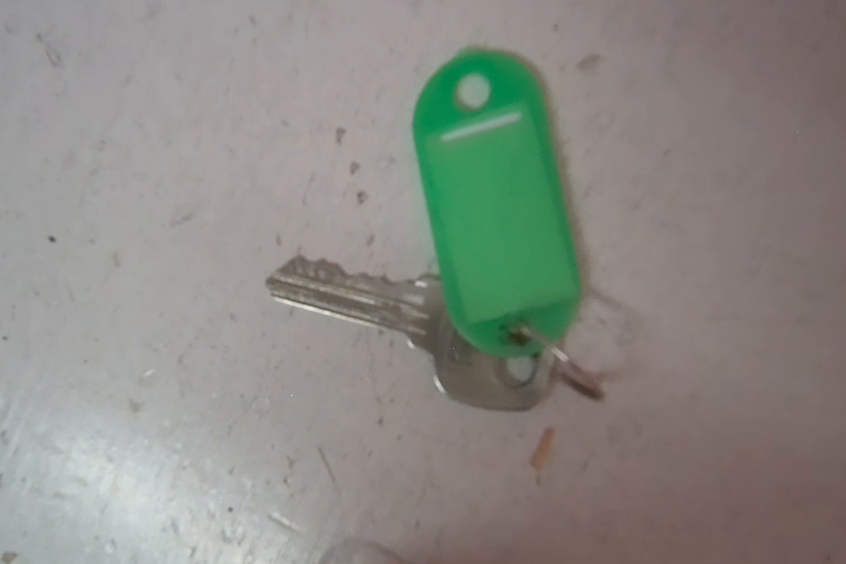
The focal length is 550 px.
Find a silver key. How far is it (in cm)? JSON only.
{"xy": [403, 307], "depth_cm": 10.4}
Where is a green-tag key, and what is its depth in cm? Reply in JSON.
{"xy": [478, 124], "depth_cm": 9.6}
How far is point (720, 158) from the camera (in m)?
0.093
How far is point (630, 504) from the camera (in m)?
0.098
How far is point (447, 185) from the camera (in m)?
0.099
